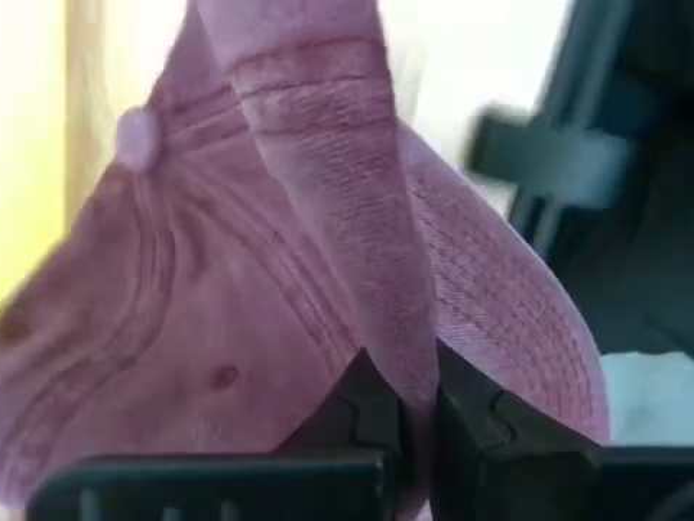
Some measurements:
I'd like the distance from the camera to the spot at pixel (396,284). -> around 0.082 m
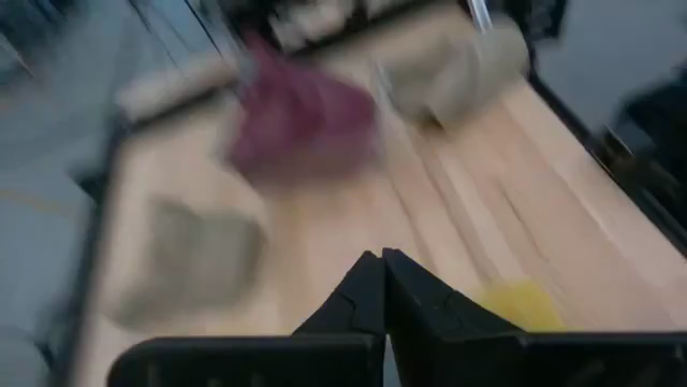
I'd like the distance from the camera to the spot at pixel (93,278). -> around 0.542 m
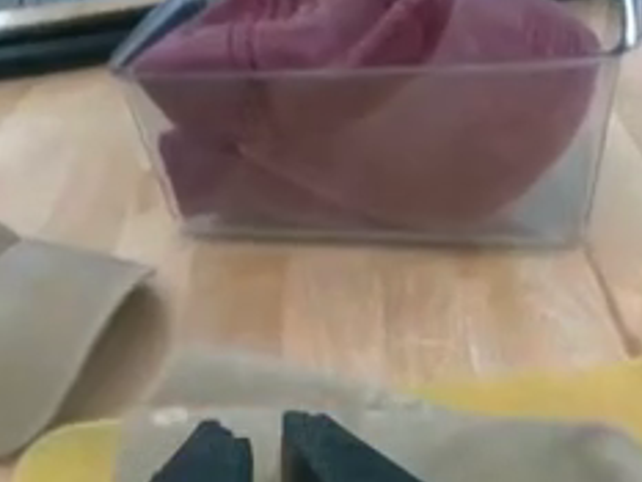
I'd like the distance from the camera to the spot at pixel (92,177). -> around 0.560 m
